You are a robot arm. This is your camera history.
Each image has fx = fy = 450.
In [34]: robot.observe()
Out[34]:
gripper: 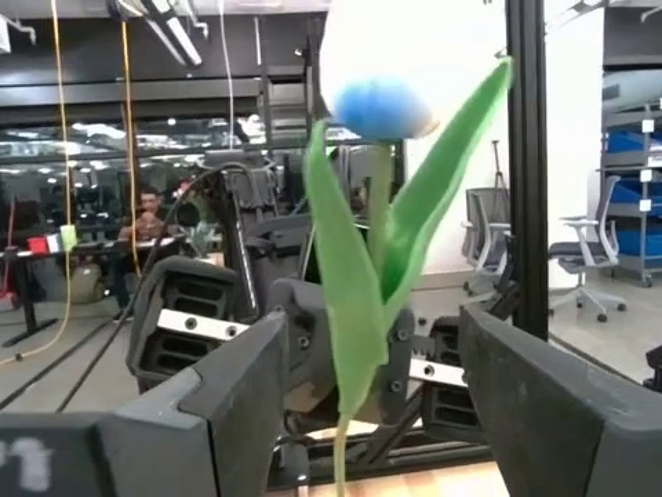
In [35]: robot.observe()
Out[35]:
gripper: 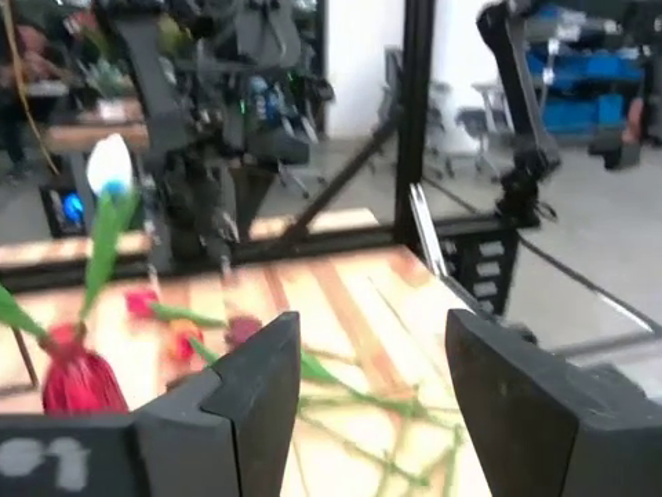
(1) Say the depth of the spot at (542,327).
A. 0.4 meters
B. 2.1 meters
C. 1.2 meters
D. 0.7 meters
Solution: B.
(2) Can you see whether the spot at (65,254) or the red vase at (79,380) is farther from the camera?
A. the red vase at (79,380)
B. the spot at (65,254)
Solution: B.
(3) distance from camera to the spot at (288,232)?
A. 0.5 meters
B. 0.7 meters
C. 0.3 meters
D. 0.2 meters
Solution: B.
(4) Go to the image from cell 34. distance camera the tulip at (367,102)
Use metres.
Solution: 0.1 meters
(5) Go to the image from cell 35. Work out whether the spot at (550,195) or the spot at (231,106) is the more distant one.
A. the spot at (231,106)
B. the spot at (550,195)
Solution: B.
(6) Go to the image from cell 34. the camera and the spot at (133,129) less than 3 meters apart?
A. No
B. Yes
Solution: A.
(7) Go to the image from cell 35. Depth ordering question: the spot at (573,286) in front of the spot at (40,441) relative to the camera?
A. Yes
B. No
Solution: B.
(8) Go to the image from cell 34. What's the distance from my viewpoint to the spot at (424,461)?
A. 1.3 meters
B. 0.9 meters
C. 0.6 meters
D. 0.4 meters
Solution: C.
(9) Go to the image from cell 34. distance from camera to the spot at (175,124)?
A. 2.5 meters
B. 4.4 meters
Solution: B.
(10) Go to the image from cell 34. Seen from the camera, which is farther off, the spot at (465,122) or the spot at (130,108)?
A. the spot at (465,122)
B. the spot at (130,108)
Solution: B.
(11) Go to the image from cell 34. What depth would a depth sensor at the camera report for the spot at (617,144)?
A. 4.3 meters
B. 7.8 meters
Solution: A.
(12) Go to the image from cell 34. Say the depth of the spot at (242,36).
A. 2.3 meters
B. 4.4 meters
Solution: B.
